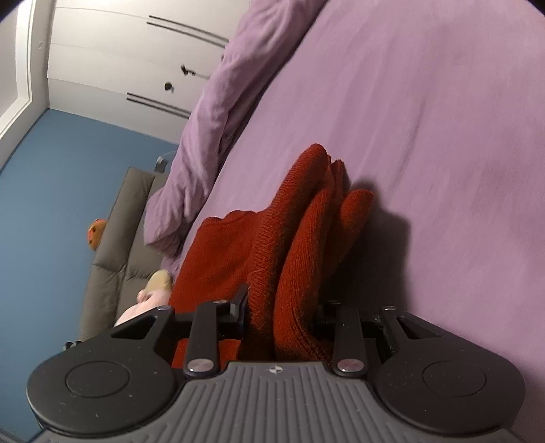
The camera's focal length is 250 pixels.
Q: Pixel 277,59 and the lilac duvet at 211,112: which one is nearer to the camera?
A: Pixel 277,59.
Q: Not the pixel distance, the real one: how far is the lilac duvet at 211,112 from pixel 283,37?
A: Approximately 320 millimetres.
Q: Estimate the camera's range to pixel 138,75.
A: Approximately 1634 millimetres.
